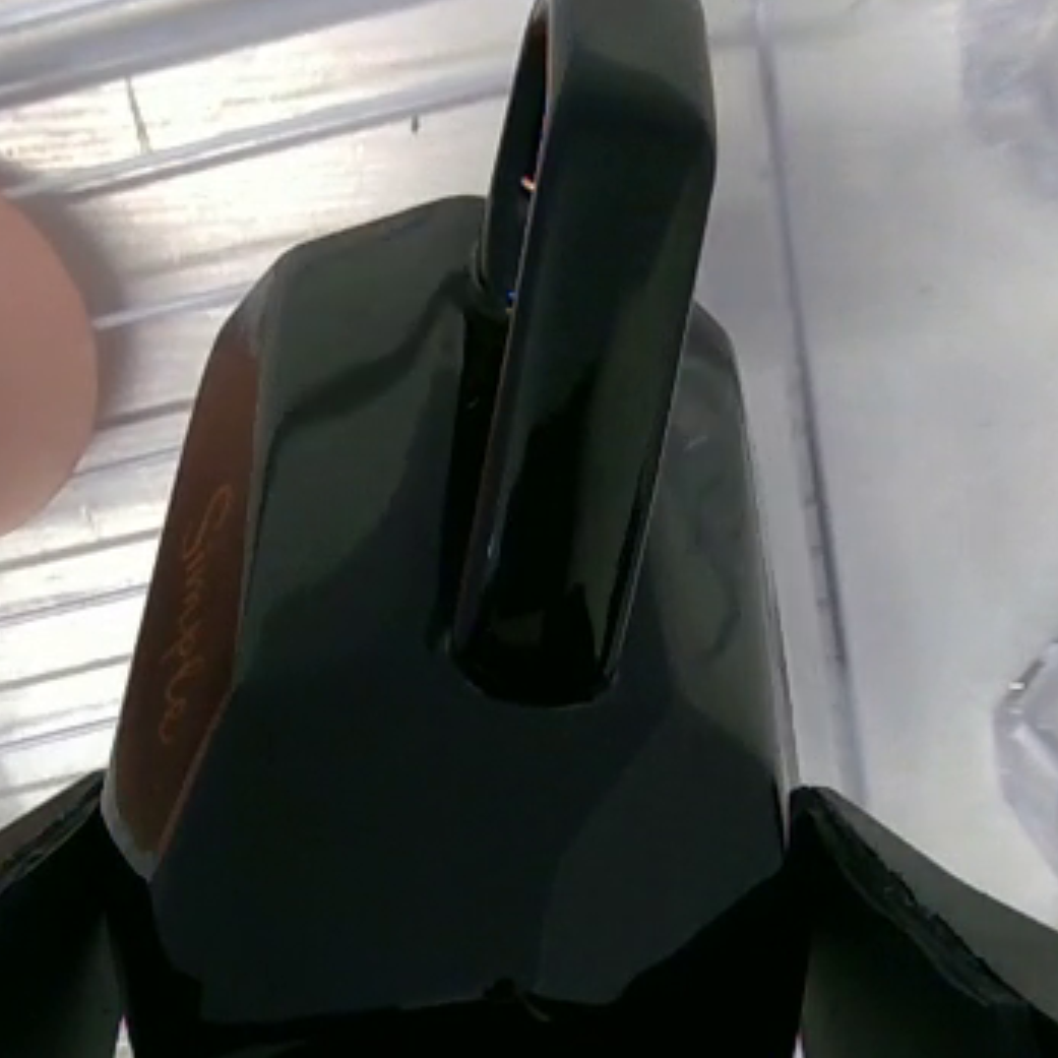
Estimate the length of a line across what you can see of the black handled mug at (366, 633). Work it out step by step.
Real span ≈ 6.5 cm
Edges: (137, 658), (764, 592)
Span in pixels = √((764 − 137)² + (658 − 592)²) = 630 px
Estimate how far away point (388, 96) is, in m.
0.267
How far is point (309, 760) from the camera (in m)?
0.106
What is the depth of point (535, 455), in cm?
10.3
